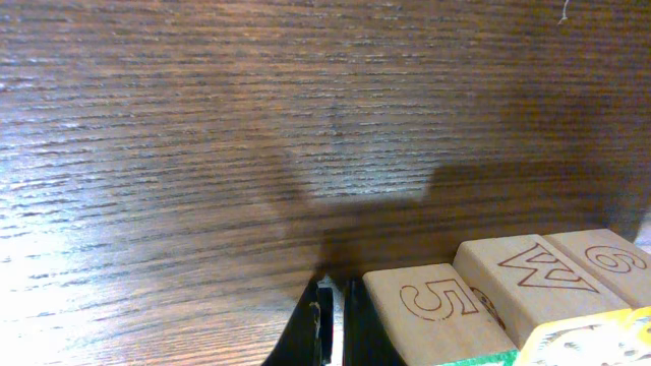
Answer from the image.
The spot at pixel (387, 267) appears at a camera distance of 10 cm.
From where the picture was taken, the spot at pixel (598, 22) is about 8 cm away.
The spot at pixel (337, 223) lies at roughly 9 cm from the camera.
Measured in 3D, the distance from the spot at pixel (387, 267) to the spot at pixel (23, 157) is 9 cm.
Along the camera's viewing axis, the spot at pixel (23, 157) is 6 cm out.
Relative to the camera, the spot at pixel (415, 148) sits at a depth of 8 cm.
